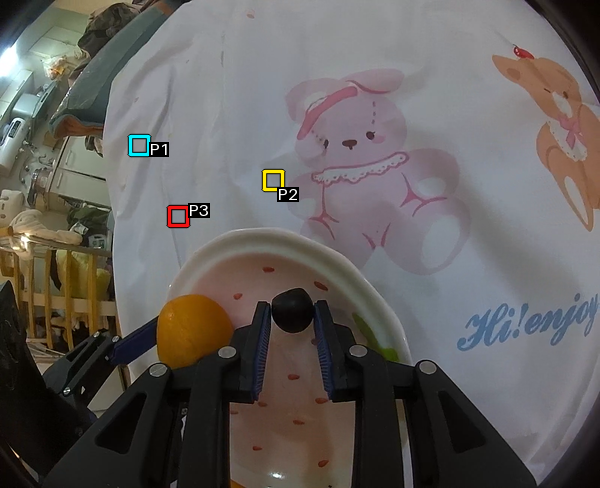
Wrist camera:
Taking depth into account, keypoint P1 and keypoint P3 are 6.4 in apart.
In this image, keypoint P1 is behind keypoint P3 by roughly 2.0 in.
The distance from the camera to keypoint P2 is 6.0 in.
